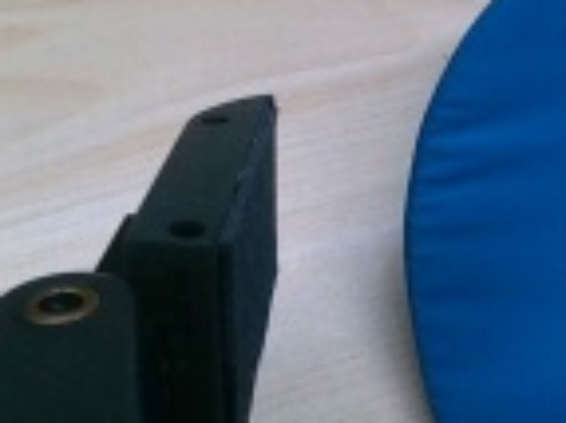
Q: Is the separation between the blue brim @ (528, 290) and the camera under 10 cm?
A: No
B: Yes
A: A
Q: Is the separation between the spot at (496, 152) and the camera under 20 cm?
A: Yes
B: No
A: A
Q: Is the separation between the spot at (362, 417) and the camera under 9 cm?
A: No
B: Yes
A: A
